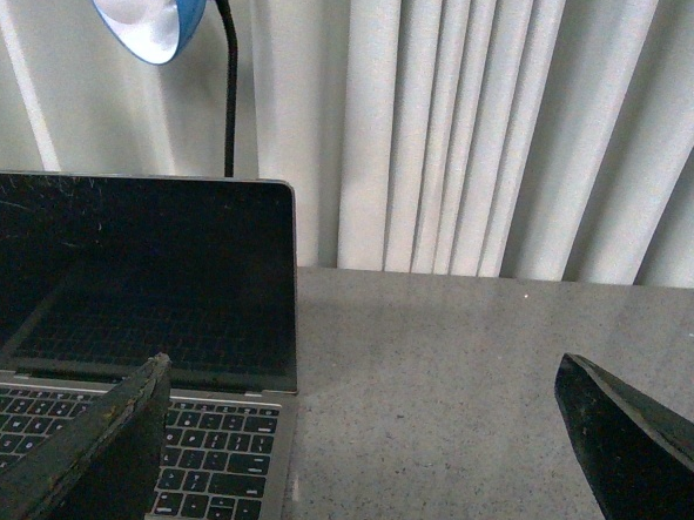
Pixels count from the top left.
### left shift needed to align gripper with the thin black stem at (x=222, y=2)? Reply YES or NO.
YES.

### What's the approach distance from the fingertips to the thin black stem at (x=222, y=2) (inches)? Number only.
16.1

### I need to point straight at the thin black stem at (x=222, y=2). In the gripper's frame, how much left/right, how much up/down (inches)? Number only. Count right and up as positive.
-3.8, 2.5

